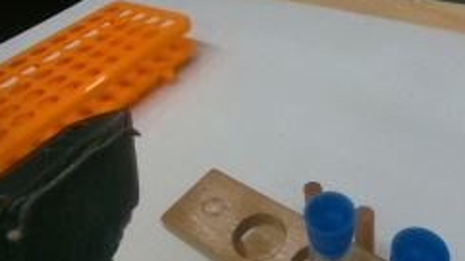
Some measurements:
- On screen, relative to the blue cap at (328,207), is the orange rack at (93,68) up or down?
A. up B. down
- A.
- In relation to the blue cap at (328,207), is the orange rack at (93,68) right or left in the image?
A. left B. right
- A.
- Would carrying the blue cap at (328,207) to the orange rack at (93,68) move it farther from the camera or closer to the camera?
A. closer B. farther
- B.
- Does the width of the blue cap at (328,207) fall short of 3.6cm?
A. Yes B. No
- A.
